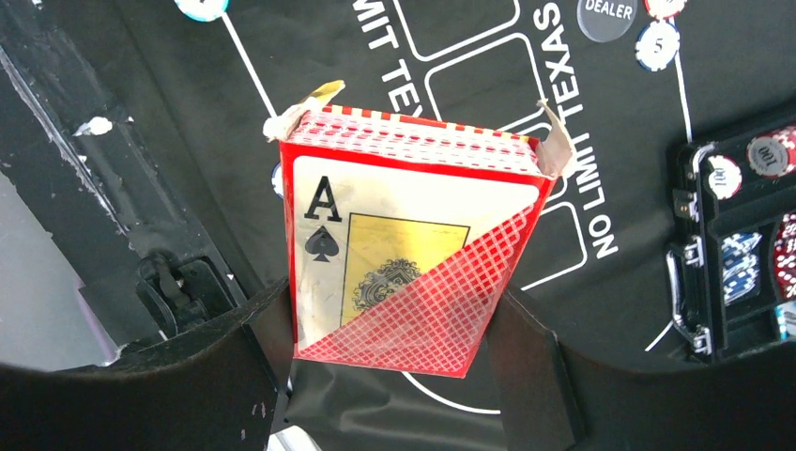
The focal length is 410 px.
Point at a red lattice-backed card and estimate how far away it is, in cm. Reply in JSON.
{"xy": [416, 193], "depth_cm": 9.8}
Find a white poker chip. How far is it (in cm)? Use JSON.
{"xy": [656, 44], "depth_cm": 35.0}
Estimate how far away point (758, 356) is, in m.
0.033
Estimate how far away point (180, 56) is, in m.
0.311
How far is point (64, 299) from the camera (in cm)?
35.7
